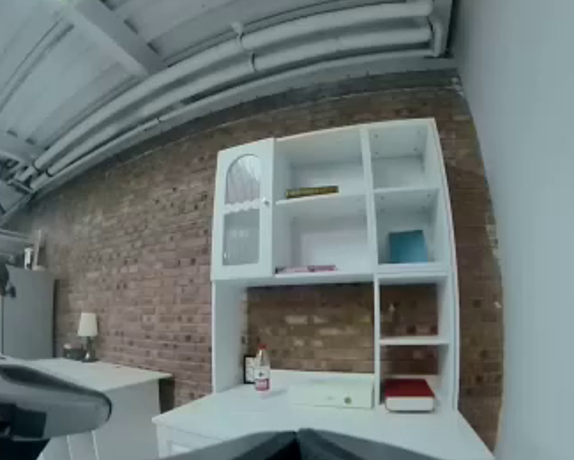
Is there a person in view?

No, there is no person in view.

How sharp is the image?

The image is somewhat soft and blurry, with little fine detail.

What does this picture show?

It shows a room with a brick wall and a white desk with a shelf unit on top, holding a few books, a bottle and other small items.

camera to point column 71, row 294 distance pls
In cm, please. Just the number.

203

